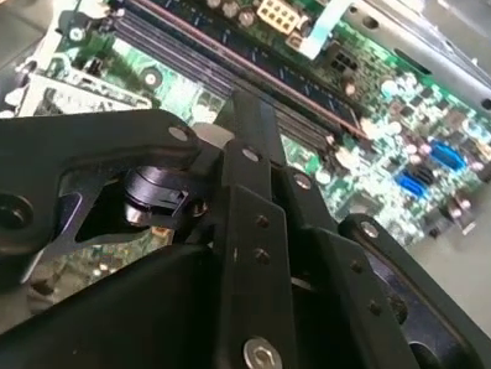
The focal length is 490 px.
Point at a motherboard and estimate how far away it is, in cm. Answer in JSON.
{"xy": [197, 25], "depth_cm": 22.0}
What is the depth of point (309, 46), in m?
0.228
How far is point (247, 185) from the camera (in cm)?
10.9
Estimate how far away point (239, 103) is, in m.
0.154
